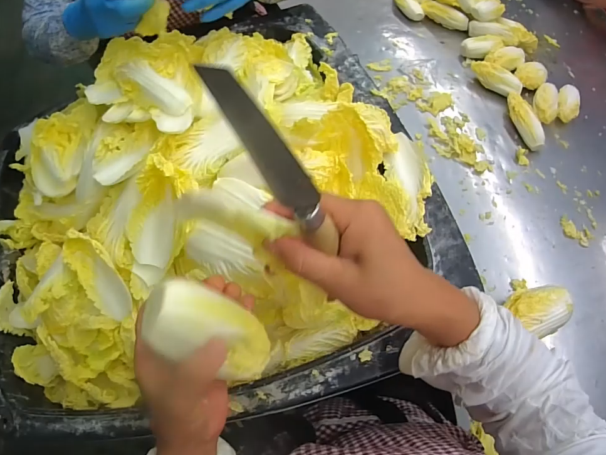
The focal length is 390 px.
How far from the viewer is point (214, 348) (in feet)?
0.796

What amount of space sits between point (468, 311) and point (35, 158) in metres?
0.515

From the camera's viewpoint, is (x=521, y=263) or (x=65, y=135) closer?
(x=65, y=135)

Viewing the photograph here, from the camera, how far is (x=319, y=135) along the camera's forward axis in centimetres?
39.7

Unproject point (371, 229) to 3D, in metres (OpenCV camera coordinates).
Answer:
(0.044, 0.001, 0.240)

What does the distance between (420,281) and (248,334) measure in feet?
0.413

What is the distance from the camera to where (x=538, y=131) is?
22.79 inches

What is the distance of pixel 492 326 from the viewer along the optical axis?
26.3 cm

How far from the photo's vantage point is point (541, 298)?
1.494 ft

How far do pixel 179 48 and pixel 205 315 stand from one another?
0.329 meters

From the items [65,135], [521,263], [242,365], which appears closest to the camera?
[242,365]

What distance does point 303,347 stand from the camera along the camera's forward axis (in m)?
0.388

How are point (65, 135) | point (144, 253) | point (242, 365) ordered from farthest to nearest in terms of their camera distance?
point (65, 135) > point (144, 253) > point (242, 365)

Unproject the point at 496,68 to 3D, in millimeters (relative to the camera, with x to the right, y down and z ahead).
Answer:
(388, -289, 620)

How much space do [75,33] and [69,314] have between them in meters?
0.371

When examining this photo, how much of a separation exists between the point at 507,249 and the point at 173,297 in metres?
0.525

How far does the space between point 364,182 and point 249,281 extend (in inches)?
6.46

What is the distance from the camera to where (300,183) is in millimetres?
221

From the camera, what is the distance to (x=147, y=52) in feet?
1.374

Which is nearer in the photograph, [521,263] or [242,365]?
[242,365]

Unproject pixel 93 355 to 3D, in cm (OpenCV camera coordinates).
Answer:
(-23.8, 15.2, 38.5)

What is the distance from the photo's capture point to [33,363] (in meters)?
0.408
